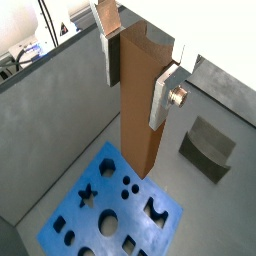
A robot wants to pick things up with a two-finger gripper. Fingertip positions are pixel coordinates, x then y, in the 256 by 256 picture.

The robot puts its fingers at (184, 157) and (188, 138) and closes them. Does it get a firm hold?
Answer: No

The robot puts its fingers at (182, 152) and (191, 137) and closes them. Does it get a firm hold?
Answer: No

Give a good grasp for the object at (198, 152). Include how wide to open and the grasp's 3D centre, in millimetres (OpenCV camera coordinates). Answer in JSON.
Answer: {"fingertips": [[204, 151], [207, 178]], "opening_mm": 61, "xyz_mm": [218, 71, 421]}

